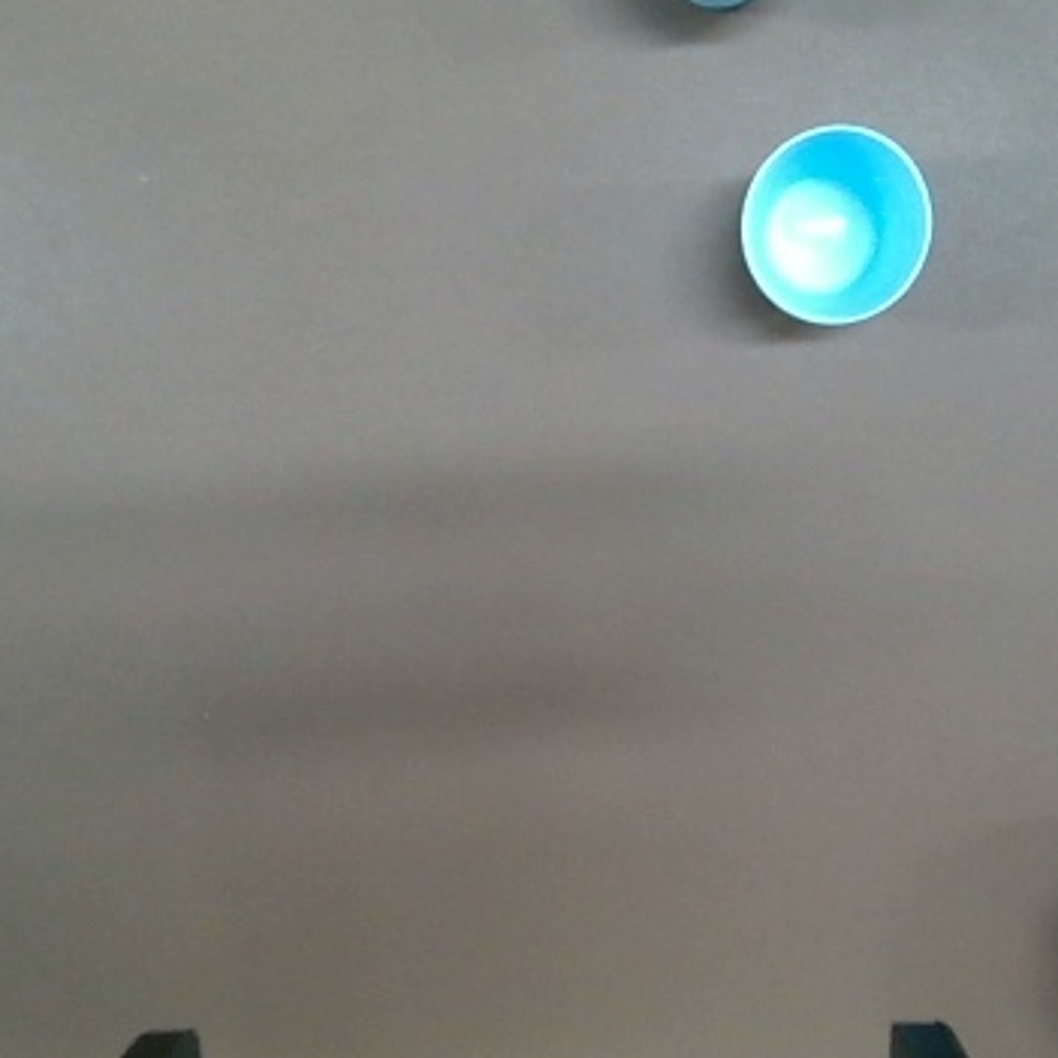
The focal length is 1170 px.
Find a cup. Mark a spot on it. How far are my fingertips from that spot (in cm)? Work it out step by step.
Where the fingertips would meet: pixel (551, 1041), depth ≈ 16.4 cm
Cup: pixel (839, 218), depth ≈ 52.9 cm
Forward = object depth − fingertip depth = 52.9 − 16.4 = 36.5 cm
Right of the fingertips ≈ 10.7 cm
Down from the fingertips ≈ -24.1 cm
Distance = √(forward² + right² + down²) = √(36.5² + 10.7² + (-24.1)²) = 45.0 cm
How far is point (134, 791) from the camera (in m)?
0.650
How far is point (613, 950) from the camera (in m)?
0.650
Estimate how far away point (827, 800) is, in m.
0.617
